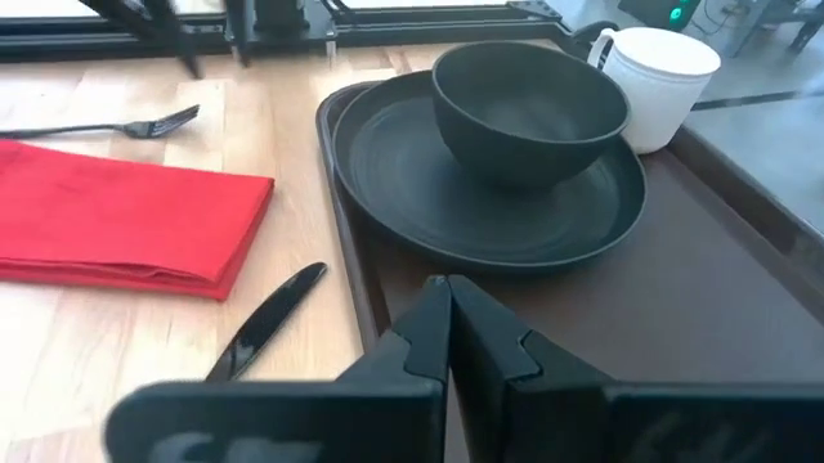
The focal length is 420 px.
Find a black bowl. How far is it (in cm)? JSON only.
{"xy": [528, 109], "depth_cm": 37.0}
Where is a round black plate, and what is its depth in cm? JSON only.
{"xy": [385, 153], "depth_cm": 35.6}
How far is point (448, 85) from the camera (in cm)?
34.0
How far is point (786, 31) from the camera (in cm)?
280.6
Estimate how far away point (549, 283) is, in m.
0.291
